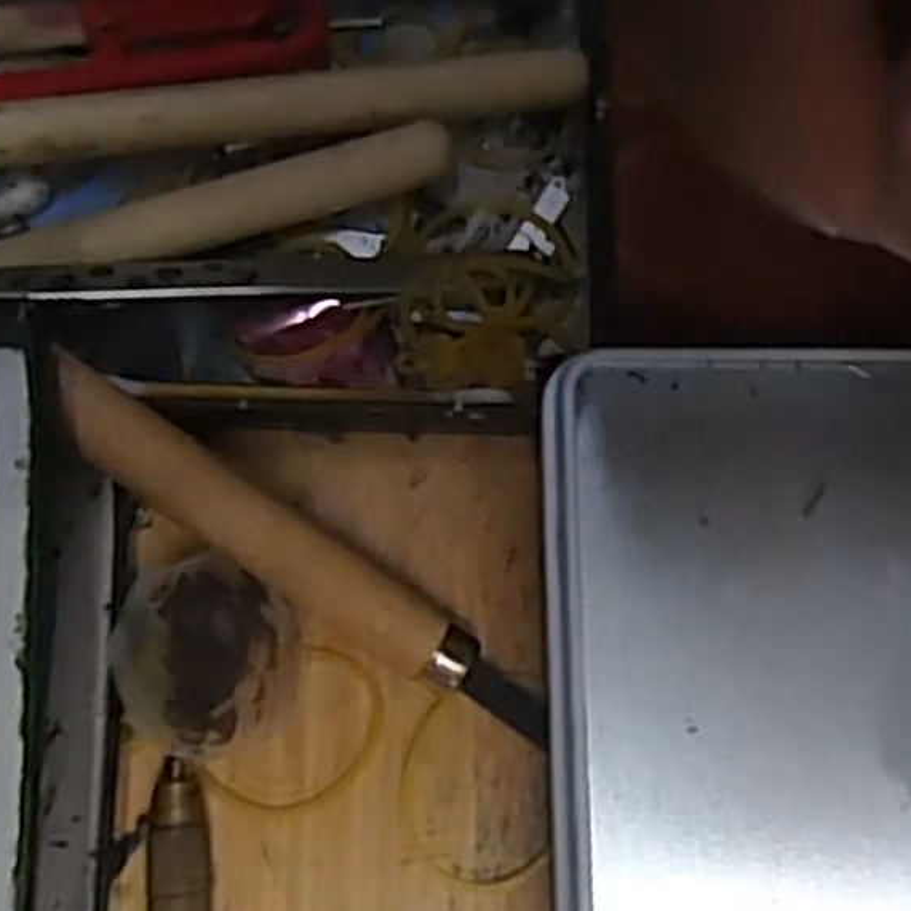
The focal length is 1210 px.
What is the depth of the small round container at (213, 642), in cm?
18.1
